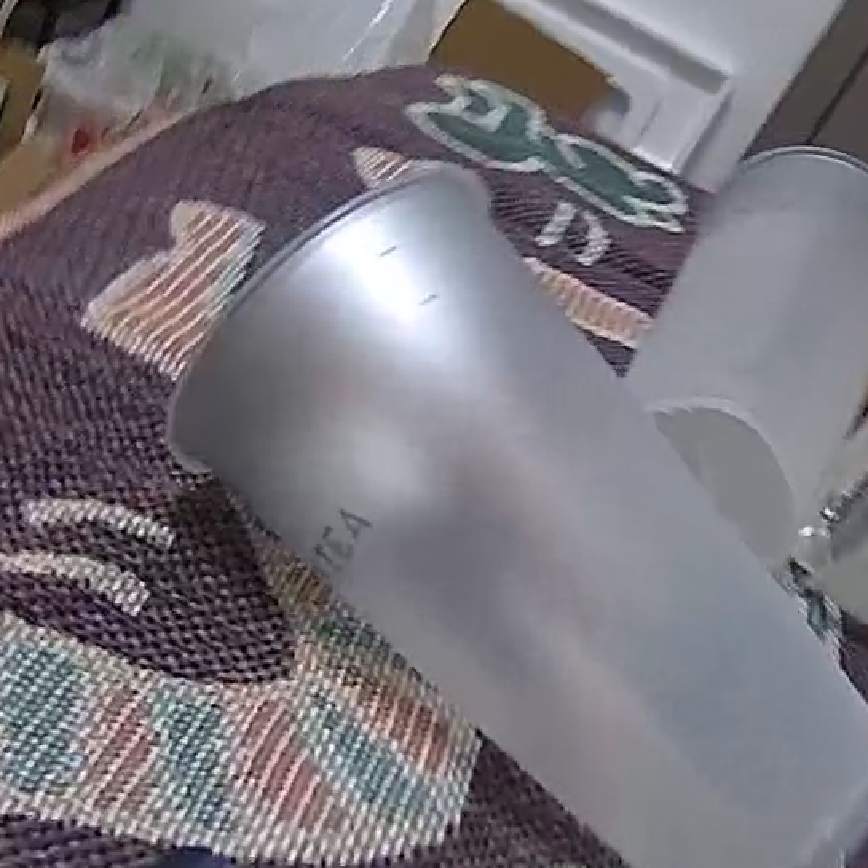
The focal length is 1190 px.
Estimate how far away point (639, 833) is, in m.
0.22
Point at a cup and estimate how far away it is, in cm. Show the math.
Pixel: (394, 390)
Edges: (437, 688), (664, 444)
Size in the image = √((664 - 437)² + (688 - 444)²) = 333 px
Actual size ≈ 6.4 cm
Depth = focal length · actual size / size in the image = 1190 · 6.4 / 333 = 22.9 cm
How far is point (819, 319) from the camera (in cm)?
31.5
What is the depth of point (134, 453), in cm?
24.5
